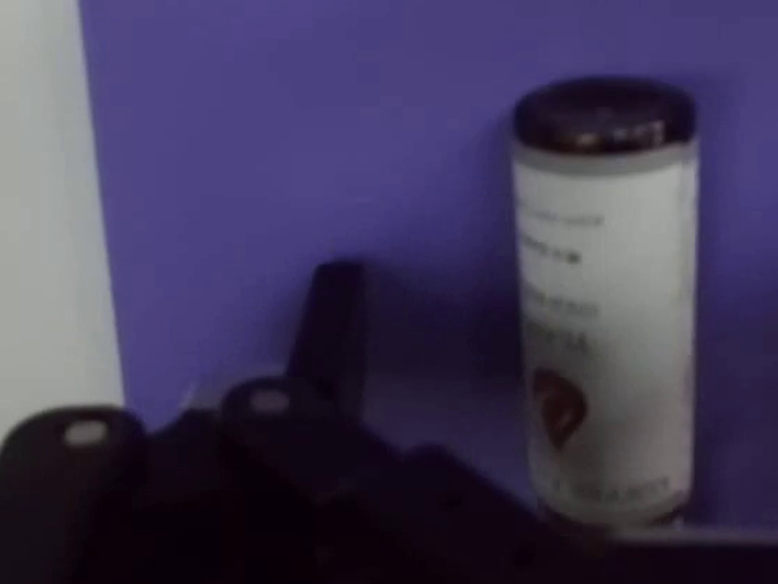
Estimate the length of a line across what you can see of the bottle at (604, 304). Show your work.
Physical size ~ 2.3 cm
Edges: (520, 308), (695, 300)
Apparent size = sqrt((695 - 520)**2 + (308 - 300)**2) = 175 px
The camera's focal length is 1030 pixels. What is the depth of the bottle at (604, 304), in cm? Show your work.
Depth = focal length * physical size / apparent size = 1030 * 2.3 / 175 = 13.5 cm
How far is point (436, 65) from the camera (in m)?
0.146
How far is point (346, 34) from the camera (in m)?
0.145
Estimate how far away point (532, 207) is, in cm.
13.3
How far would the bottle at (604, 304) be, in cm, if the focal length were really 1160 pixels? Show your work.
Depth = focal length * physical size / apparent size = 1160 * 2.3 / 175 = 15.2 cm
